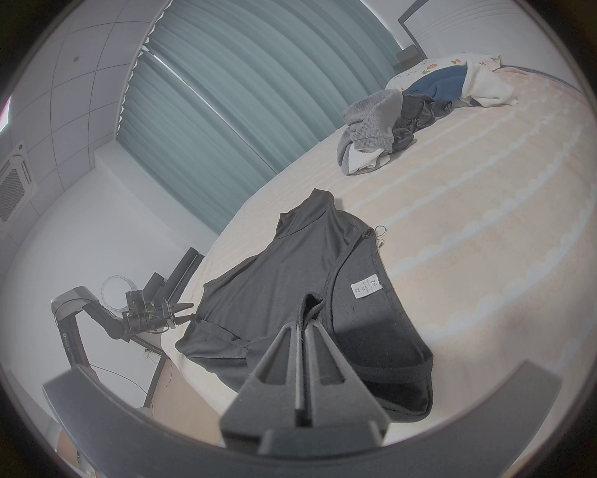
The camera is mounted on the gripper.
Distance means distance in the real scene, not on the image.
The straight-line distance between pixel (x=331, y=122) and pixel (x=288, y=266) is 1.48 m.
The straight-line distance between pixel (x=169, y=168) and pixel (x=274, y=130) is 1.61 m.
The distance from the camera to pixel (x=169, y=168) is 1.76 m.
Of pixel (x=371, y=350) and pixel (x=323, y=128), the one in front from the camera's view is pixel (x=371, y=350).
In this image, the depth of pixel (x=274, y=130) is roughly 1.37 m.
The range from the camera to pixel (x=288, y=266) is 0.30 m.
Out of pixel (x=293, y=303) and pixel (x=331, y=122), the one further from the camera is pixel (x=331, y=122).
